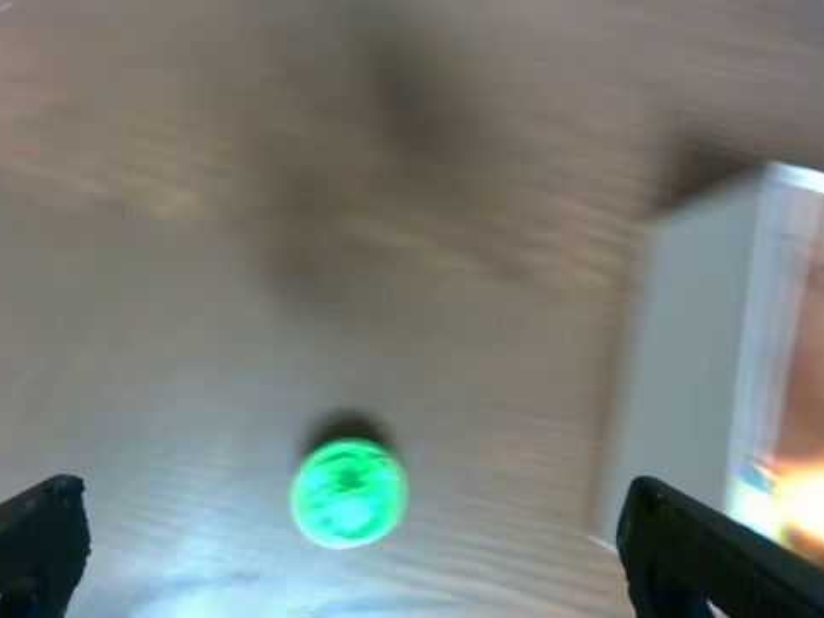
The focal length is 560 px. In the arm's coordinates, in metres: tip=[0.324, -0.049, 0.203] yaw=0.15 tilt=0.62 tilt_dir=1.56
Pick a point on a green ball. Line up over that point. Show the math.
Green ball: pixel (347, 498)
Where the gripper would land: (300, 430)
Offset right in the image ≈ 0.024 m
Offset up in the image ≈ -0.032 m
Image right, in the arm's axes = (cos(yaw), sin(yaw)) = (cos(0.15), sin(0.15)) = (0.989, 0.149)
Image up, in the arm's axes = (-sin(yaw), cos(yaw)) = (-0.149, 0.989)
Move = offset right · image right + offset up · image up = 0.024 · (0.989, 0.149) + (-0.032) · (-0.149, 0.989) = (0.029, -0.028) m
New position = tip + move = (0.324, -0.049) + (0.029, -0.028) = (0.353, -0.077) m
Length of the move = √(0.029² + (-0.028)²) = 0.040 m
Already lined up (within 0.02 m)? 0.040 ≥ 0.02, so no
